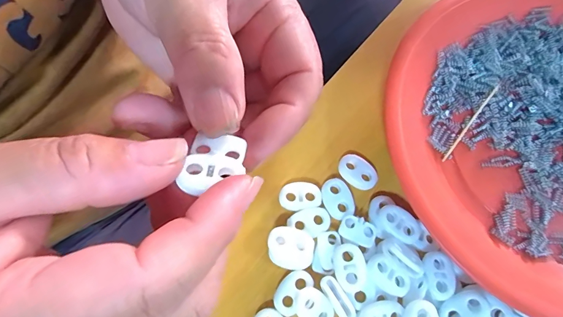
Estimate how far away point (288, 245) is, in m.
0.167
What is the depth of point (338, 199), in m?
0.183
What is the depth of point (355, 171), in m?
0.191
